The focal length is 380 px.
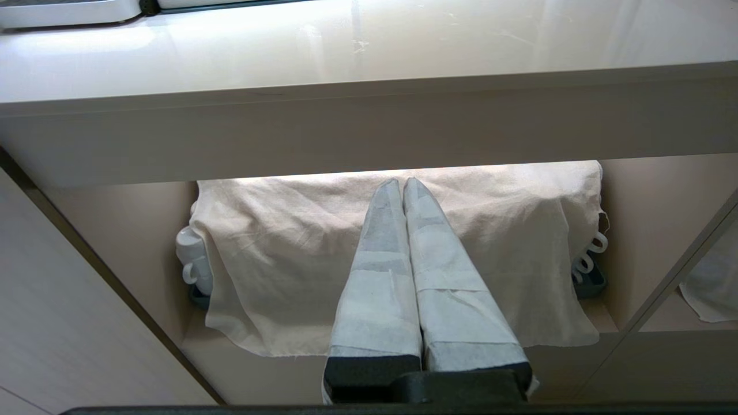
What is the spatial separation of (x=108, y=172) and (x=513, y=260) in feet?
1.91

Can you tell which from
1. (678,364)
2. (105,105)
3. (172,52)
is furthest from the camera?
(678,364)

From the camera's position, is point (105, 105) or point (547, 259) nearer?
point (105, 105)

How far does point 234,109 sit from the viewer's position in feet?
1.13

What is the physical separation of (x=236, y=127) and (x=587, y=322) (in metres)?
0.65

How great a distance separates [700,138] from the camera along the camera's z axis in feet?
1.24

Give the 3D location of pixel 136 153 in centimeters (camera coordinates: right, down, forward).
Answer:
(-23.7, -6.1, 37.9)

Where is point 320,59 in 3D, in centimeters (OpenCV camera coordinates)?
(-4.9, -15.1, 37.0)

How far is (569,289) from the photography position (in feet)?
2.11

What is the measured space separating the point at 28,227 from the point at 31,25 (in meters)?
0.27

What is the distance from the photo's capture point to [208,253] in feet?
2.13

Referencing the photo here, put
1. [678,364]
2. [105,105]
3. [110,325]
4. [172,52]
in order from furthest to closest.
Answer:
[678,364] → [110,325] → [172,52] → [105,105]

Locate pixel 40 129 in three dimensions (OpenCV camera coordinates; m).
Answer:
(-0.320, -0.081, 0.362)

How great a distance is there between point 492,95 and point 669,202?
1.243 feet

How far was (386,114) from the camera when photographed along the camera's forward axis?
13.83 inches

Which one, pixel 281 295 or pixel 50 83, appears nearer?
pixel 50 83

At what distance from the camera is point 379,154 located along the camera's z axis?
38.5 cm

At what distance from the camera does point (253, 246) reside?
2.145ft

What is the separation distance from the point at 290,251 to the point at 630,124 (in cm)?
51.2

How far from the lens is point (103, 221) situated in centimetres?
51.0

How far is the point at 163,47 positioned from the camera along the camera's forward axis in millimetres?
422

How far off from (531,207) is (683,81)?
294 millimetres
